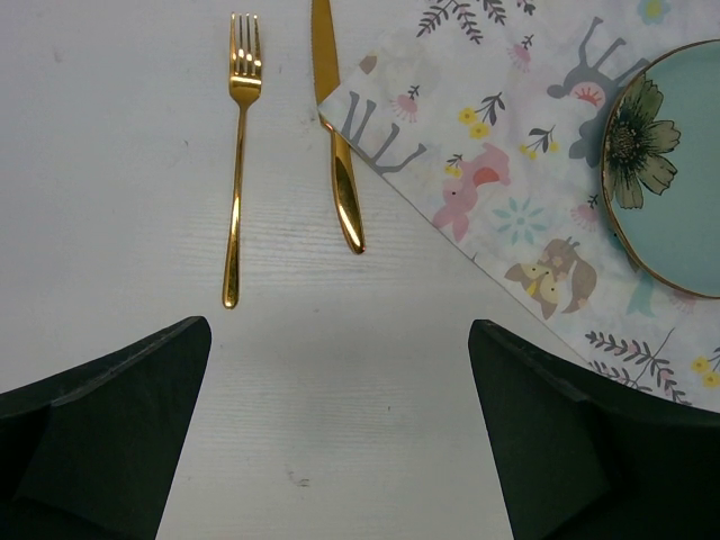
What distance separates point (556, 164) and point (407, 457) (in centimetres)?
25.3

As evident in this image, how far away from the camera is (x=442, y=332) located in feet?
1.098

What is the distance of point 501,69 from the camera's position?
339mm

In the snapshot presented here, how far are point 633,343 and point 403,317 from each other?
0.607 ft

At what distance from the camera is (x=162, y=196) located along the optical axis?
12.71 inches

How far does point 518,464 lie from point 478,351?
0.130 feet

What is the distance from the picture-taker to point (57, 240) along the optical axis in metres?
0.317

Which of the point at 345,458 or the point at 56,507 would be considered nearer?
the point at 56,507

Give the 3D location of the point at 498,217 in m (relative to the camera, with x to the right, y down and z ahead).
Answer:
(0.111, -0.045, 0.338)

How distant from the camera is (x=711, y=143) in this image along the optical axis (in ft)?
1.129

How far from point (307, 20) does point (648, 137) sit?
27.9cm

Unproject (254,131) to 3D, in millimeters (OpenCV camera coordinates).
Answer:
(-75, -109, 327)

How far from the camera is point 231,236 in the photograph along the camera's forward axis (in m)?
0.325

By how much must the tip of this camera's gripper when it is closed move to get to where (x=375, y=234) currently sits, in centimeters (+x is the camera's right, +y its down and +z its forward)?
(2.1, -4.9, 18.3)

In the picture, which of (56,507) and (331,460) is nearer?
(56,507)

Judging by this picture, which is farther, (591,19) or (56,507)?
(591,19)

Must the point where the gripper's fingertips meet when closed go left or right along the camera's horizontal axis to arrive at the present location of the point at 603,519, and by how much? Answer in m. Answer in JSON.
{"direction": "right", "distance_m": 0.047}

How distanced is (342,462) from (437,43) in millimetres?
328

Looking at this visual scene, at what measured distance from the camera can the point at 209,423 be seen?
1.060 ft

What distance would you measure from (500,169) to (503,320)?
0.116m

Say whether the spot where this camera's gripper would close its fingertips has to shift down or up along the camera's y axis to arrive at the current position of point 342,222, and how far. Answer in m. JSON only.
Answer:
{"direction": "up", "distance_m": 0.058}

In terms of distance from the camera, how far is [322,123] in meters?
0.330

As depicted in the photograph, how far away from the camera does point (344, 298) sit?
1.084ft

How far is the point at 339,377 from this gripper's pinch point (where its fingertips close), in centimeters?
18.9

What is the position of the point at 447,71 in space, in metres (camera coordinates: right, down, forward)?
(0.071, -0.158, 0.337)
